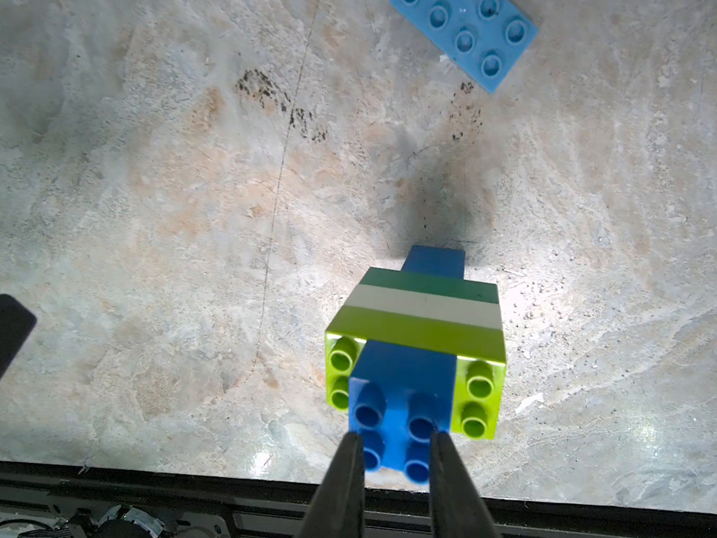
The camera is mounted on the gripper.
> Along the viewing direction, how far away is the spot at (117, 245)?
~10.4 inches
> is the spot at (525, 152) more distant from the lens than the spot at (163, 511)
No
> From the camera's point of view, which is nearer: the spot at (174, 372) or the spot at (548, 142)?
The spot at (548, 142)
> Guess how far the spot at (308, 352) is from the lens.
~10.1 inches
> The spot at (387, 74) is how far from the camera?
~7.0 inches
